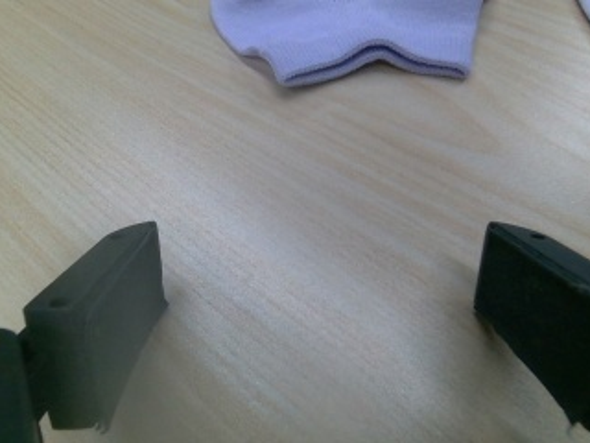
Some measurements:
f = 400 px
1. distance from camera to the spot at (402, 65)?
14.1 cm
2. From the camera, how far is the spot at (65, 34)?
14.9 cm
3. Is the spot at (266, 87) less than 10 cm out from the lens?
No
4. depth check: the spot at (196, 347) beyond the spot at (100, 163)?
No
